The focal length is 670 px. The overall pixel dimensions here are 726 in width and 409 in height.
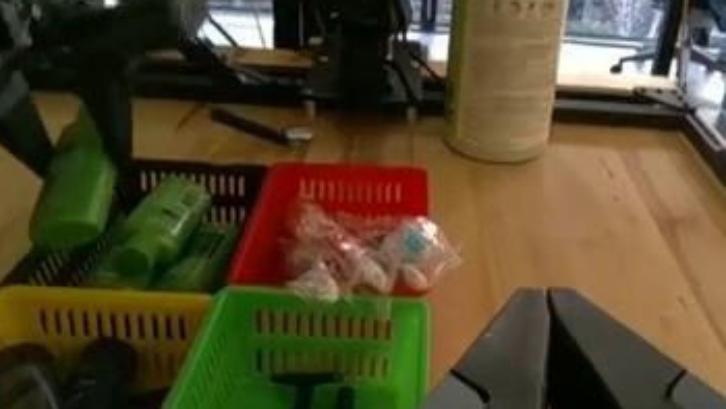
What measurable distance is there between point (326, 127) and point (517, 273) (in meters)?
0.289

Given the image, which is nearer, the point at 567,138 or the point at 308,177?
the point at 308,177

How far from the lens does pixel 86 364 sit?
360mm

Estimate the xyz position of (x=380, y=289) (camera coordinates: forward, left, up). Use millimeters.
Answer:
(368, -11, -46)

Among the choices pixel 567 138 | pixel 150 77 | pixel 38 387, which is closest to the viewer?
pixel 38 387

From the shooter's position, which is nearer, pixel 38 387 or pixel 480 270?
pixel 38 387

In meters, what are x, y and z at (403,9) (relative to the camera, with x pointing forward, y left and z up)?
(0.708, -0.045, 0.205)

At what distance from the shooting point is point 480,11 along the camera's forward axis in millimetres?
574

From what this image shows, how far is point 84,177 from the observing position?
0.396m

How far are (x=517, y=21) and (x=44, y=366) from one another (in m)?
0.425

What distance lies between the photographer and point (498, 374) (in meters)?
0.072

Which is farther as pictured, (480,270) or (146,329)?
(480,270)

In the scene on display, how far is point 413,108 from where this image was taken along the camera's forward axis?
717 mm

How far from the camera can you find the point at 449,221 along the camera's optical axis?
548 millimetres

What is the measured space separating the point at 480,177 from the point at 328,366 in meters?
0.287

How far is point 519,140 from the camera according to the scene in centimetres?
62.5

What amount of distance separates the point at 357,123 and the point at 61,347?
0.392 meters

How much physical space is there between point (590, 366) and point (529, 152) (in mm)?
587

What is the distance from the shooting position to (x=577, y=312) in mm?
89

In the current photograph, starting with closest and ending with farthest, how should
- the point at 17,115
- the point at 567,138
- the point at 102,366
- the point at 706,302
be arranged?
the point at 102,366
the point at 17,115
the point at 706,302
the point at 567,138

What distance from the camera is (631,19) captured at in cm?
334.3

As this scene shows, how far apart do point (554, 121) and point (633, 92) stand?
0.130 m

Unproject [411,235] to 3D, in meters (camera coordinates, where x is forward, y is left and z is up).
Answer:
(0.350, -0.027, -0.016)
